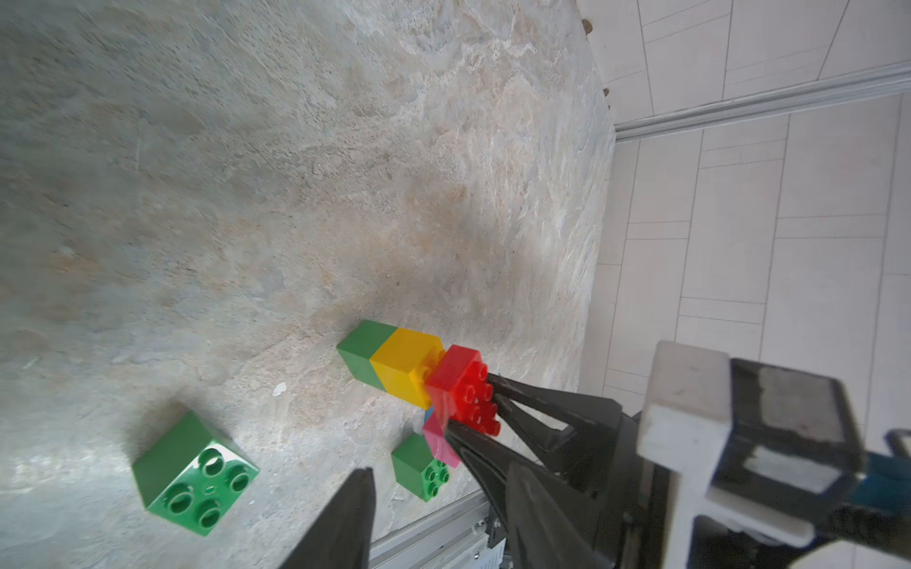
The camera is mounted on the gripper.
When the green brick located at (194,472) is moved to the yellow brick located at (406,358), does it go right or left in the photo? right
Please say whether the green brick located at (194,472) is narrow enough for gripper fingers that open to 10 cm. yes
which way does the yellow brick located at (406,358) move in the image to get to the green brick located at (194,472), up or down? down
